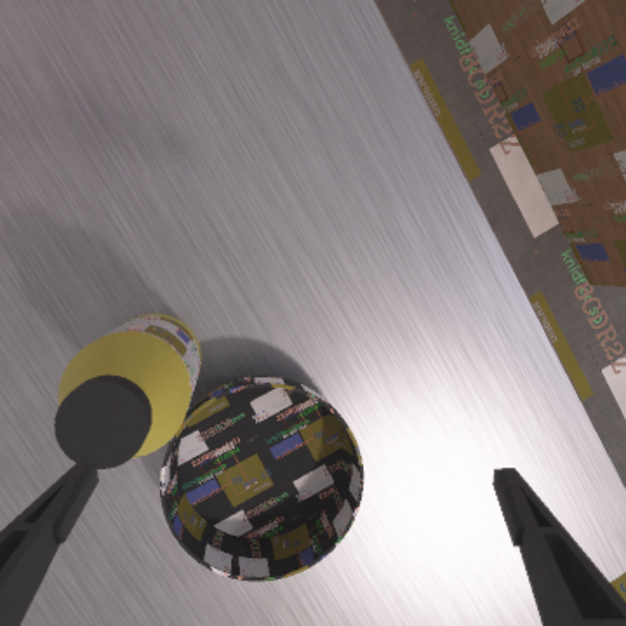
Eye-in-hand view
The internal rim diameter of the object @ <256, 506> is 0.10 m.
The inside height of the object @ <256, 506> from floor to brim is 0.04 m.
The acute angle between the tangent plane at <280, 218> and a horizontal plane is 0°.
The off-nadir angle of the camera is 8°.
